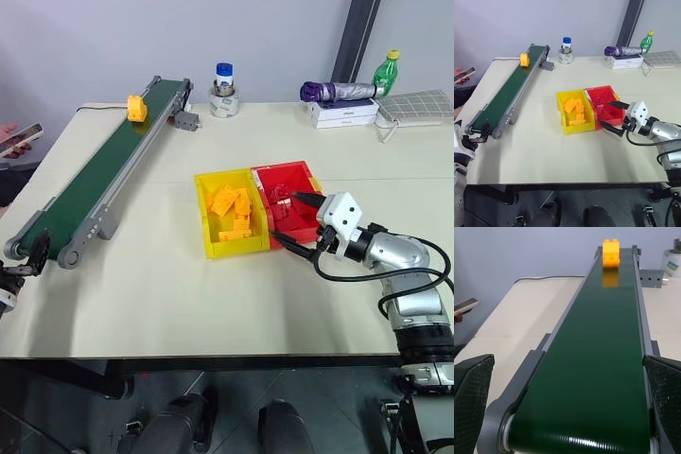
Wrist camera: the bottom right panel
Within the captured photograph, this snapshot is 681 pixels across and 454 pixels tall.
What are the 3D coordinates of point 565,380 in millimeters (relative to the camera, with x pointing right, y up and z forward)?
(-2, -27, 151)

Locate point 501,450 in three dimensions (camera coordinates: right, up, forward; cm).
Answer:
(-3.5, -5.9, 11.7)

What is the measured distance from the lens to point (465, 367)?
0.252ft

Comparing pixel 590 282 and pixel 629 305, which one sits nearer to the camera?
pixel 629 305

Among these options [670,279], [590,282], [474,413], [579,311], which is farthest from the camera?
[670,279]

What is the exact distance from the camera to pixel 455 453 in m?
0.061

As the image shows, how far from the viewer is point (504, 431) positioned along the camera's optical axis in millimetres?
117

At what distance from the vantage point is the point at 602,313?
0.248 metres

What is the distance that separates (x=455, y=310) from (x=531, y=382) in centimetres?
63.1

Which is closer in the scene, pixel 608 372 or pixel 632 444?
pixel 632 444

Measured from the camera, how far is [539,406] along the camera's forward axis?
5.09 inches

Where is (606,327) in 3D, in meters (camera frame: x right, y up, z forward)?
(0.037, 0.012, 0.220)

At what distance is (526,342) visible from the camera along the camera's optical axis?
1.233 ft

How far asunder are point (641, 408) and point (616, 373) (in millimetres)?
34

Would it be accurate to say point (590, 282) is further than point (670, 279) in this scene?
No

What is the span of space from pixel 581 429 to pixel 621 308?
0.563 ft

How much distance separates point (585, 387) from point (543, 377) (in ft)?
0.097

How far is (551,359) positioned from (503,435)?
0.071 meters

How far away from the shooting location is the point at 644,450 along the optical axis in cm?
10.6

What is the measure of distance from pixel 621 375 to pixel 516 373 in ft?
0.238

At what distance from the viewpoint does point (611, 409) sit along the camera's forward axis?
0.419ft

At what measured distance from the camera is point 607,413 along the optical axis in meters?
0.126

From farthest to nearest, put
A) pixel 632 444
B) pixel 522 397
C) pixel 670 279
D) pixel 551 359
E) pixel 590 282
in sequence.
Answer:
pixel 670 279
pixel 590 282
pixel 551 359
pixel 522 397
pixel 632 444
